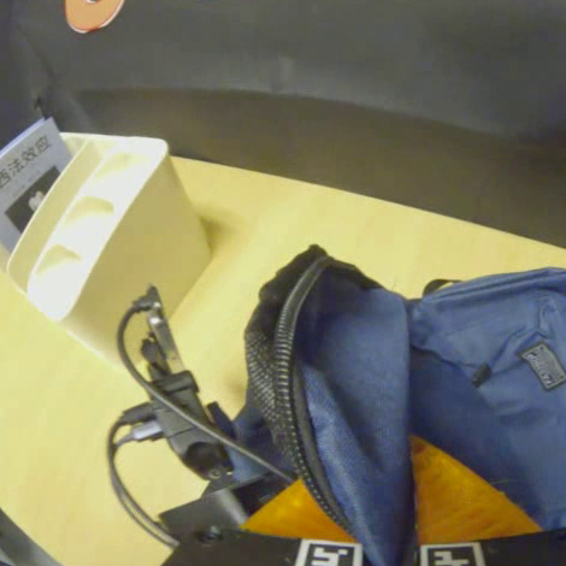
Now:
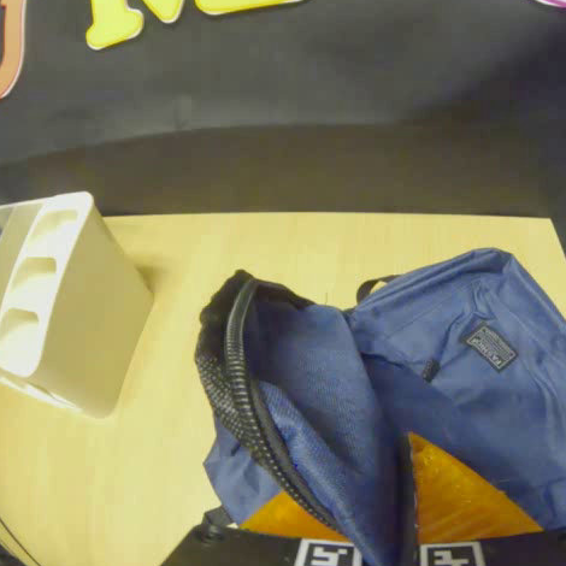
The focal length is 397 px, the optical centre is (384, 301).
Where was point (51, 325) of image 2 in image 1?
[95, 269]
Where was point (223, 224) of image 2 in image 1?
[304, 195]
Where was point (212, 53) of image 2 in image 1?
[324, 18]
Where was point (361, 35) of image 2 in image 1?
[495, 31]
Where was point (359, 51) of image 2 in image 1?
[489, 48]
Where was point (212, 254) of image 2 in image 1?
[285, 224]
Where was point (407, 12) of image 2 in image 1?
[551, 17]
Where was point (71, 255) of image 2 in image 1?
[132, 204]
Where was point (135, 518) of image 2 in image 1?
[128, 471]
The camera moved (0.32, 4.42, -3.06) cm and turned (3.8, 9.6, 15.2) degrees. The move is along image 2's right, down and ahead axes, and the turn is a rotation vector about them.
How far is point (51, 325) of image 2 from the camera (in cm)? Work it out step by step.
Same point in image 1: (95, 269)
Lens distortion: too large to triangulate
Estimated depth: about 27.7 cm
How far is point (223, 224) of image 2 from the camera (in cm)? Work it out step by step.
Same point in image 1: (304, 195)
Lens distortion: too large to triangulate
Estimated depth: about 57.1 cm
